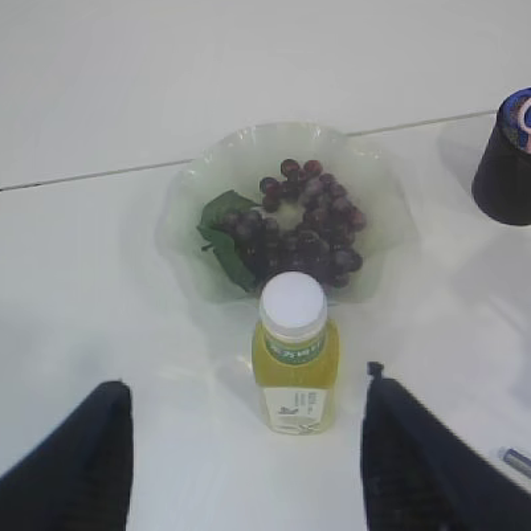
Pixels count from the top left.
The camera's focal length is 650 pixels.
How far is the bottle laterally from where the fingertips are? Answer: right 3.2 cm
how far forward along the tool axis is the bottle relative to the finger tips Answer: 24.9 cm
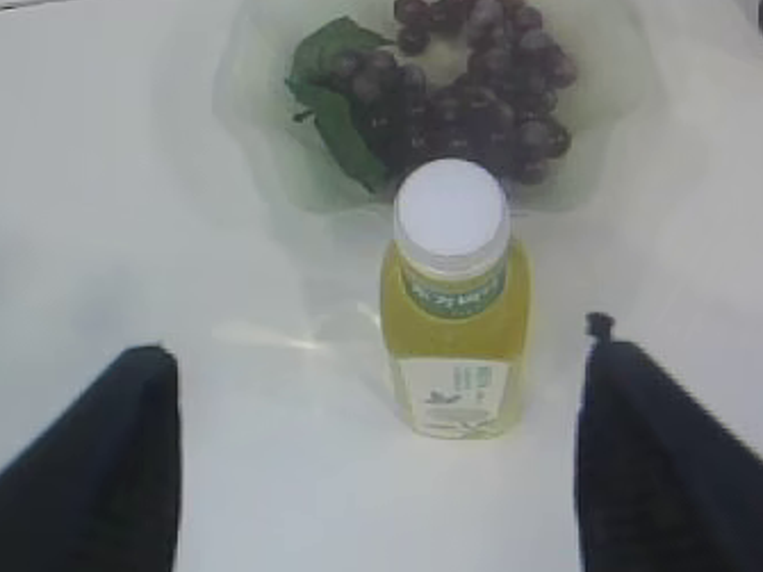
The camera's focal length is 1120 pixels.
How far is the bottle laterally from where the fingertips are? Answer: right 3.0 cm
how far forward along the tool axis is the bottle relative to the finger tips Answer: 24.9 cm
